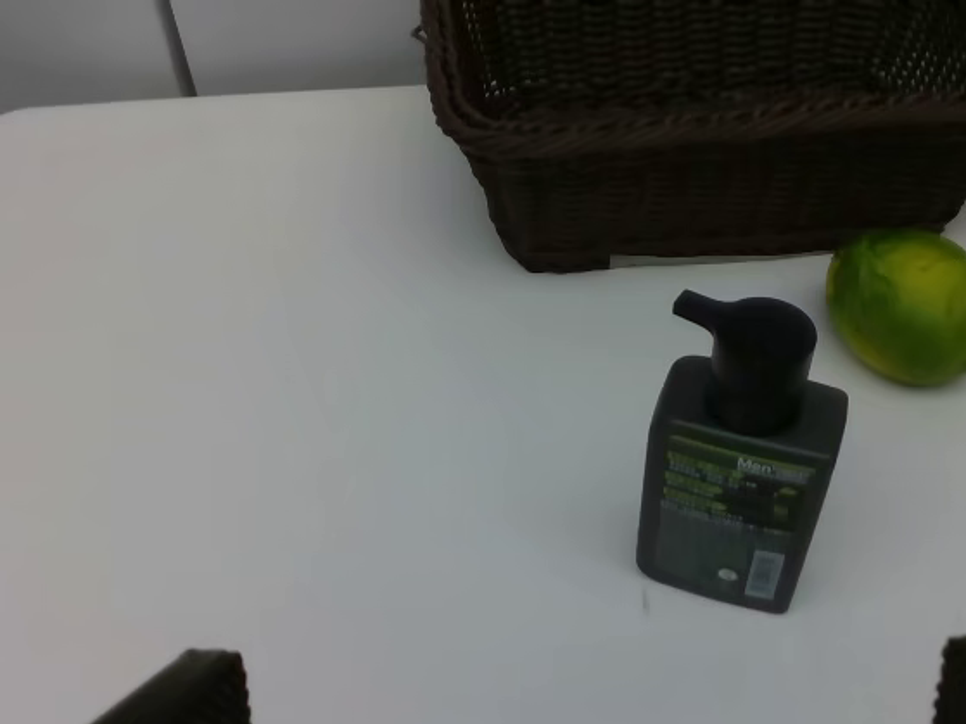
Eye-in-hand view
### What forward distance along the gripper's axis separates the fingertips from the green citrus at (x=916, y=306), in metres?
about 0.340 metres

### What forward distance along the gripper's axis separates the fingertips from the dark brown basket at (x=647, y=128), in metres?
about 0.368 metres

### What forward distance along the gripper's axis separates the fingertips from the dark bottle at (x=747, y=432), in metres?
about 0.214 metres

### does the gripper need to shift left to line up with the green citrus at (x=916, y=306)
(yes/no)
no

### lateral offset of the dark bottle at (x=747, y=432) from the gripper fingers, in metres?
right: 0.059 metres

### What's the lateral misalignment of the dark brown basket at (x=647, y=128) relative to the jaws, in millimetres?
right: 35 millimetres

